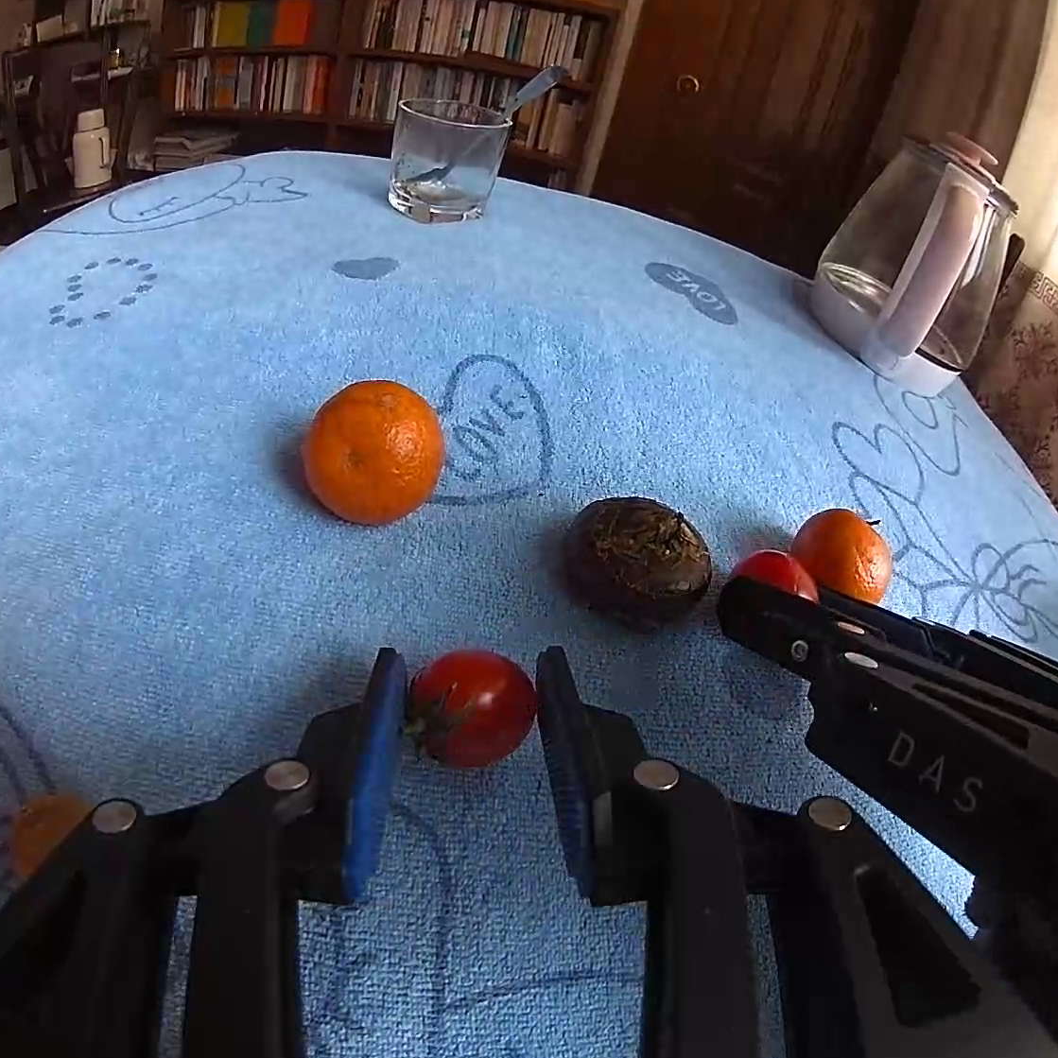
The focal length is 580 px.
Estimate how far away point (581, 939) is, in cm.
9.8
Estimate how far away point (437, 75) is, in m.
1.44
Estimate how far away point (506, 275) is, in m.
0.29
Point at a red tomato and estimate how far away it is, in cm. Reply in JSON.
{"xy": [474, 704], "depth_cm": 11.1}
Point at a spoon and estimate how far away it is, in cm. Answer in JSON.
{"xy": [558, 73], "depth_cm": 26.3}
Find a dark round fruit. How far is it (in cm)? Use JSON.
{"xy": [636, 560], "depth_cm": 14.9}
